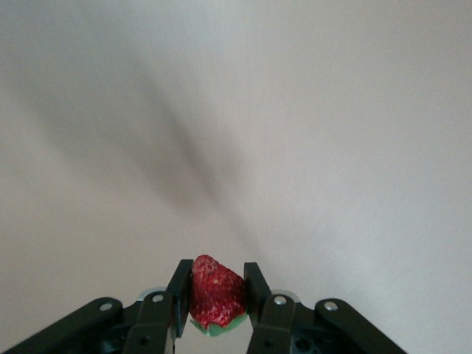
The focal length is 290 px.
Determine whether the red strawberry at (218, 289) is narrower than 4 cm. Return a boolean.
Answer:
true
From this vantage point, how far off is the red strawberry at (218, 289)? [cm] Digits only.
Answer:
13.6
